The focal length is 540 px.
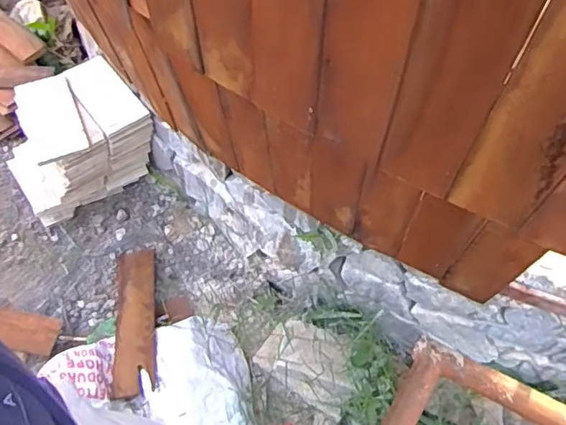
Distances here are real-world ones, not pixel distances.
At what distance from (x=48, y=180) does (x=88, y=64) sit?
283 millimetres

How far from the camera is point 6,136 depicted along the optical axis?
1419 millimetres

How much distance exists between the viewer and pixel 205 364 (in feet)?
3.45

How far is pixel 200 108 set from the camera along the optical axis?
0.89m

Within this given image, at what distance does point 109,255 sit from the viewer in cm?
126.2

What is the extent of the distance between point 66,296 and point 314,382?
583 millimetres

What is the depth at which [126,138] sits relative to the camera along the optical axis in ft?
3.74

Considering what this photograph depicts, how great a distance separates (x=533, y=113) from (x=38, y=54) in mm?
1462

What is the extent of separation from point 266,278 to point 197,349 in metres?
0.24

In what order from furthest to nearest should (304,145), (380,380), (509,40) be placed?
1. (380,380)
2. (304,145)
3. (509,40)

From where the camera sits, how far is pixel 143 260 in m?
1.24

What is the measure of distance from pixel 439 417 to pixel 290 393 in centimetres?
28.7

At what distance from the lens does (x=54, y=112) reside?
122.3 cm

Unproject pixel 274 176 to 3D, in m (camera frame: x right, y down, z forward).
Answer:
(-0.015, -0.059, 0.895)

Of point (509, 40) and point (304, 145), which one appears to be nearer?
point (509, 40)

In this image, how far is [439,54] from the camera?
425mm

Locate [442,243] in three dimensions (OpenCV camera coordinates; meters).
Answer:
(0.224, 0.044, 0.762)

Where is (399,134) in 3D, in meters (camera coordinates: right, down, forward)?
(0.112, -0.075, 0.525)

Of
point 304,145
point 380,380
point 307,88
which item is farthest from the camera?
point 380,380

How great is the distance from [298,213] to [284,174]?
0.15m

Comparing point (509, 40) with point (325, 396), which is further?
point (325, 396)

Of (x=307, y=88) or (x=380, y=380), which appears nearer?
(x=307, y=88)

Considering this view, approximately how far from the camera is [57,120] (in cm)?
123.9
